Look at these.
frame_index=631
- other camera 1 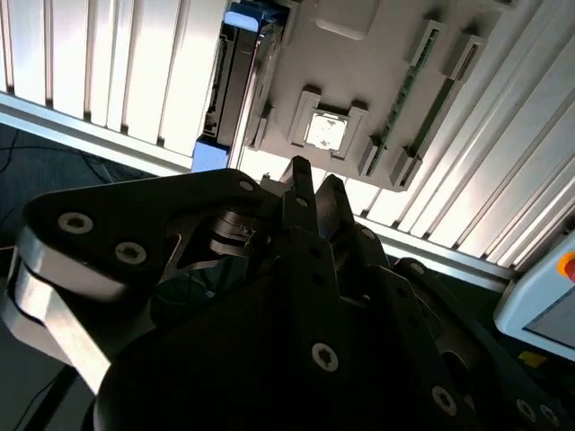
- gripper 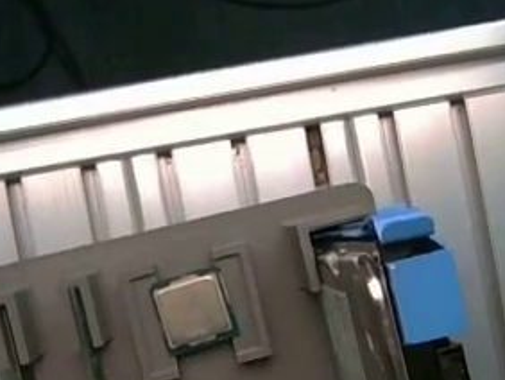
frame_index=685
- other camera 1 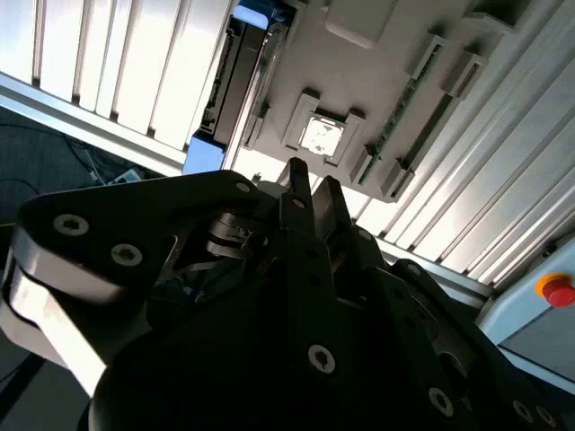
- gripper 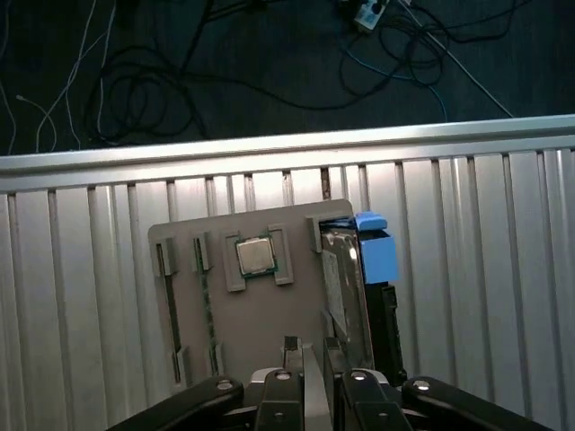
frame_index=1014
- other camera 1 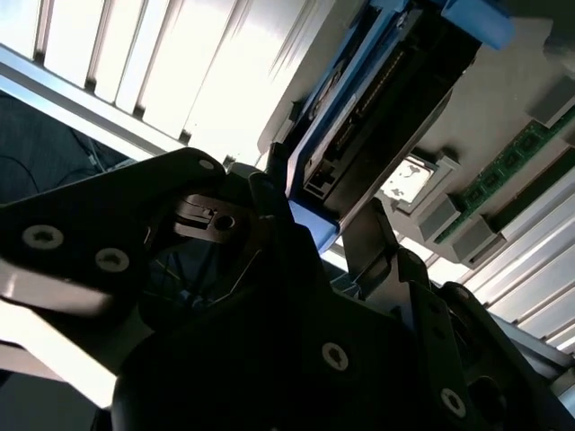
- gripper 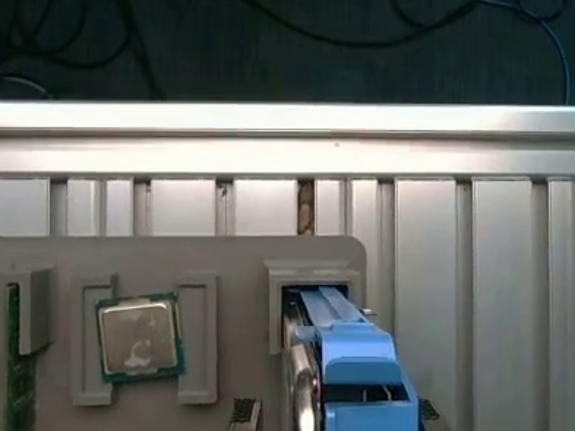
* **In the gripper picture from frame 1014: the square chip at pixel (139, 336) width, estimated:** 1.4 in
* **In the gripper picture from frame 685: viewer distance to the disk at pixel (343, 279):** 9.8 in
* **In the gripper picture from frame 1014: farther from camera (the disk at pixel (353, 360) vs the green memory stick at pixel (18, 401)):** The green memory stick
